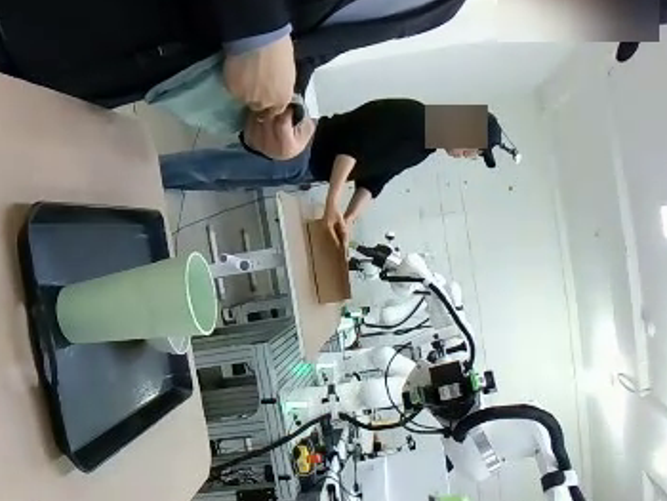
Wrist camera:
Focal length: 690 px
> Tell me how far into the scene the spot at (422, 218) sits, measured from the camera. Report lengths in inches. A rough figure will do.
206 in
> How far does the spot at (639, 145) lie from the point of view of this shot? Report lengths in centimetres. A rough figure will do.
378 cm
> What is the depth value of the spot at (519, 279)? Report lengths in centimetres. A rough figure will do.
516 cm
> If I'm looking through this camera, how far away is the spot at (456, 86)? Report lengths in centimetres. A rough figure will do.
505 cm
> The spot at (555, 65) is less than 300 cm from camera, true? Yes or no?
no
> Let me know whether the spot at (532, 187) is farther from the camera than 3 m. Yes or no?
yes
